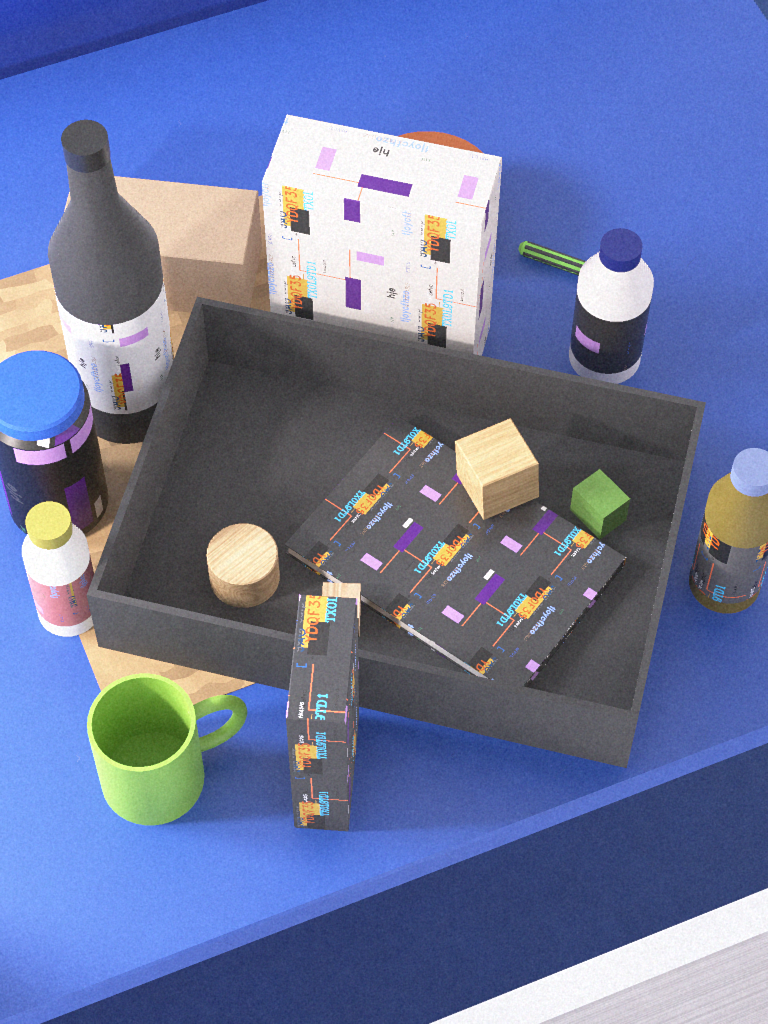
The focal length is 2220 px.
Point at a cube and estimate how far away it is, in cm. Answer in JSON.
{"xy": [497, 468], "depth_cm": 157.5}
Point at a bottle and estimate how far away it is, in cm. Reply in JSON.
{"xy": [611, 309], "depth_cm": 160.9}
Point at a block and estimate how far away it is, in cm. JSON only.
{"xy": [600, 504], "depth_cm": 159.4}
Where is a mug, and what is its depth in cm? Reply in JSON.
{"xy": [149, 737], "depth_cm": 153.1}
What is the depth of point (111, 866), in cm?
148.5
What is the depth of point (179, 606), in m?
1.58
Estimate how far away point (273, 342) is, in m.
1.65
